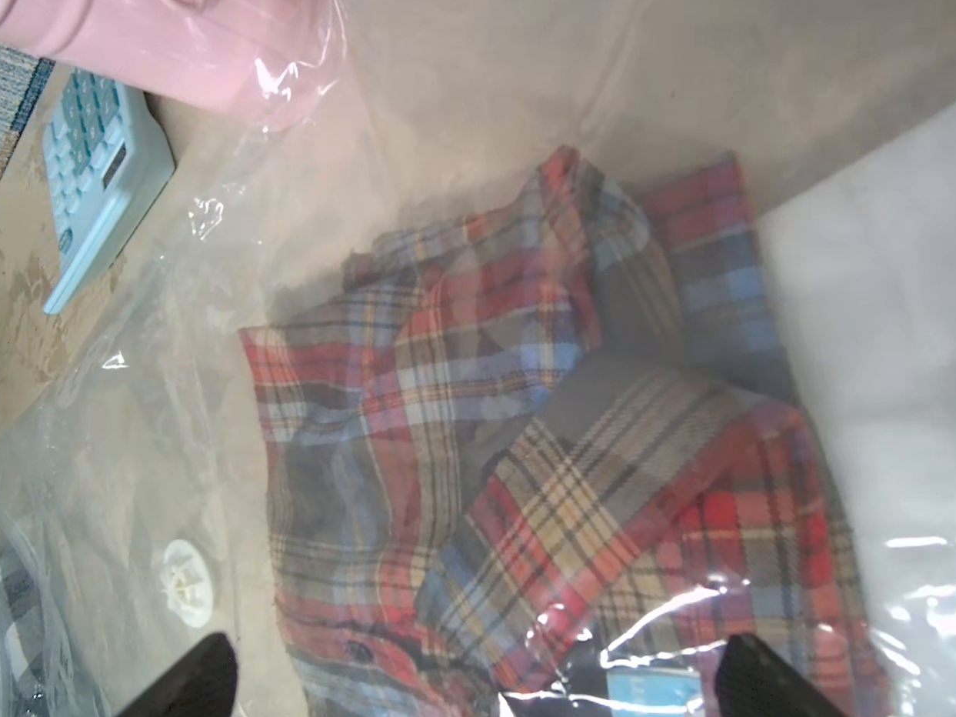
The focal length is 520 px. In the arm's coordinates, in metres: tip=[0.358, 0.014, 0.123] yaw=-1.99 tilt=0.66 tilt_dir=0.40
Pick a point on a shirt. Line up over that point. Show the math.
Shirt: pixel (551, 499)
Going straight down, the gripper lands at: (591, 562)
Gap right in the picture ≈ -0.013 m
Gap up in the picture ≈ 0.015 m
Picture right, in the arm's axes = (cos(yaw), sin(yaw)) = (cos(-1.99), sin(-1.99)) = (-0.407, -0.913)
Picture up, in the arm's axes = (-sin(yaw), cos(yaw)) = (0.913, -0.407)
Move = gap right · picture right + gap up · picture up = -0.013 · (-0.407, -0.913) + 0.015 · (0.913, -0.407) = (0.019, 0.006) m
Target = tip + move = (0.358, 0.014) + (0.019, 0.006) = (0.377, 0.020) m
Distance to move = √(0.019² + 0.006²) = 0.01992 m
Lined up to begin with (within 0.02 m)? 0.01992 < 0.02, so yes
